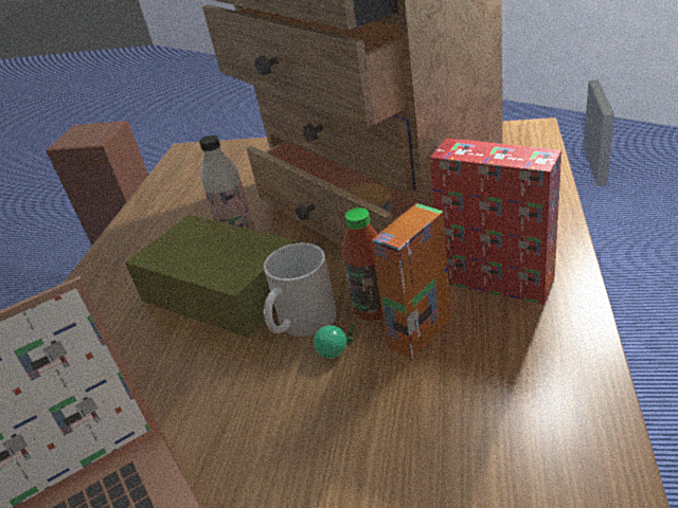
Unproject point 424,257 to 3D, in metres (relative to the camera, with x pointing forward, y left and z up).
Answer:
(0.744, -0.102, -0.004)

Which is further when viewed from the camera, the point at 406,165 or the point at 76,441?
the point at 406,165

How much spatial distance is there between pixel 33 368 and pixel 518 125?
39.42 inches

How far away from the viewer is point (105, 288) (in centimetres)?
103.9

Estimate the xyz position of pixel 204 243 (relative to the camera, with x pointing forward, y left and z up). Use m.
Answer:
(0.955, 0.200, 0.015)

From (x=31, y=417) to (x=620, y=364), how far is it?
666mm

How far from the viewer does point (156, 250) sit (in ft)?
3.157

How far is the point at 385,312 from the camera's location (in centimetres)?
78.1

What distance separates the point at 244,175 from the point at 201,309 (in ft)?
1.482

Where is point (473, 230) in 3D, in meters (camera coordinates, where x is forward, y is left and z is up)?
(0.825, -0.179, 0.032)

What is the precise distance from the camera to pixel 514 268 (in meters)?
0.827

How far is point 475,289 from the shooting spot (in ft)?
2.903

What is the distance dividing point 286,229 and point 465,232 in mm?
372

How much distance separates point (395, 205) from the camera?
1074mm

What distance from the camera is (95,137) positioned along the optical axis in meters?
2.067

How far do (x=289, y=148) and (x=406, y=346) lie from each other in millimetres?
513

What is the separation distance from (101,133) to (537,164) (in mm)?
1704

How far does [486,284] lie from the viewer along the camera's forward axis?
2.848 feet

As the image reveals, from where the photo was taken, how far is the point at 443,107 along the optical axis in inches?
32.31
